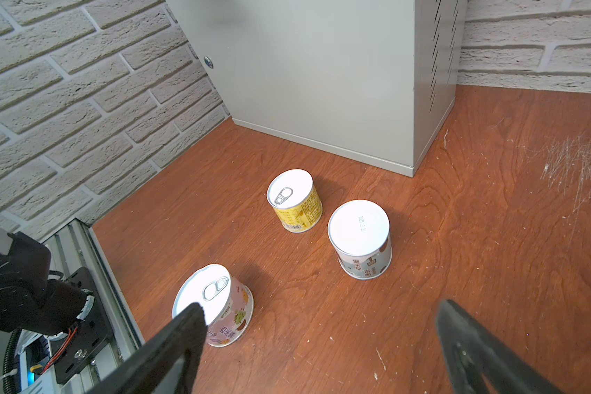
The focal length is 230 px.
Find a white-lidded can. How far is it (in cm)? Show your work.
Pixel: (358, 229)
Endpoints: (331, 242), (389, 237)
Span in pixels = √((389 − 331)² + (242 − 237)²) = 58 px
Real span ≈ 6.8 cm
Depth = focal length × real span ÷ span in pixels = 230 × 6.8 ÷ 58 = 27.0 cm
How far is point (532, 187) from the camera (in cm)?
32.7
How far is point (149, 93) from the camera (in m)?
0.639
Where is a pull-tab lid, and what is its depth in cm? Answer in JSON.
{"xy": [205, 288], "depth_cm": 29.3}
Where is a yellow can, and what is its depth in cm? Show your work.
Pixel: (293, 199)
Endpoints: (280, 174), (312, 226)
Span in pixels = √((312 − 280)² + (226 − 174)²) = 61 px
Real span ≈ 9.5 cm
Depth = focal length × real span ÷ span in pixels = 230 × 9.5 ÷ 61 = 35.8 cm
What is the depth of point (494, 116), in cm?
43.4
